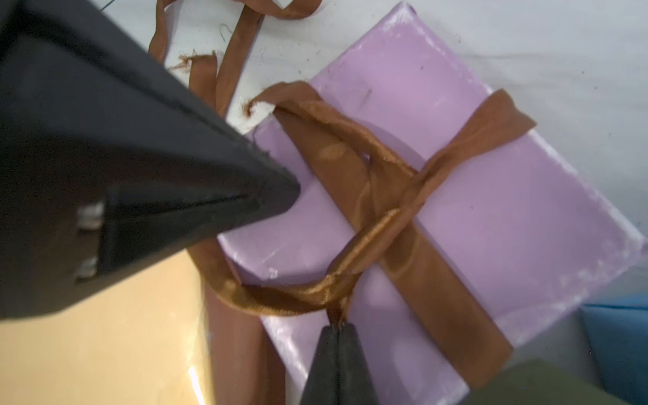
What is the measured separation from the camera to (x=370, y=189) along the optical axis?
10.3 centimetres

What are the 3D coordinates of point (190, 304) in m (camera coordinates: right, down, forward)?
(-0.062, 0.044, 0.127)

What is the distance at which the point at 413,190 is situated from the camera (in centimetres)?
9.7

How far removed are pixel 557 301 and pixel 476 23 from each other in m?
0.196

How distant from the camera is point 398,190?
3.90 inches

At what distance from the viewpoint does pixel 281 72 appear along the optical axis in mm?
218

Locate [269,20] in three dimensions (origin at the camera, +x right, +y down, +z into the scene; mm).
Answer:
(-49, -153, 231)

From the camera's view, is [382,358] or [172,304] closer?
[382,358]

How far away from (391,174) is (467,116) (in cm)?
3.9

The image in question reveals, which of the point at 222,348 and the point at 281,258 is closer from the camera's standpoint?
the point at 281,258

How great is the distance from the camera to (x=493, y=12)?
19.0 centimetres

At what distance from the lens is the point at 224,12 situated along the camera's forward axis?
24.2 cm

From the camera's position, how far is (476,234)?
0.095 metres

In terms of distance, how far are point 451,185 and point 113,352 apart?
16.8 cm

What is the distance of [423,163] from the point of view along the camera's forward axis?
10.2 cm

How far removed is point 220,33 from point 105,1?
0.150 metres

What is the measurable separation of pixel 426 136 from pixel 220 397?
14.0cm

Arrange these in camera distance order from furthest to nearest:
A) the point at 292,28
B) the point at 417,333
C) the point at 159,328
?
the point at 292,28 → the point at 159,328 → the point at 417,333

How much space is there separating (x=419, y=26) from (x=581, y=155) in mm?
141

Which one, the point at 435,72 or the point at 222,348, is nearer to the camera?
the point at 435,72

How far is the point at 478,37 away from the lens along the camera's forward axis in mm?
189

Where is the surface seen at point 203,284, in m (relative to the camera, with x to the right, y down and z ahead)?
(-0.058, 0.037, 0.130)

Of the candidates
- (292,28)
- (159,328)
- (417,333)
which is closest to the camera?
(417,333)
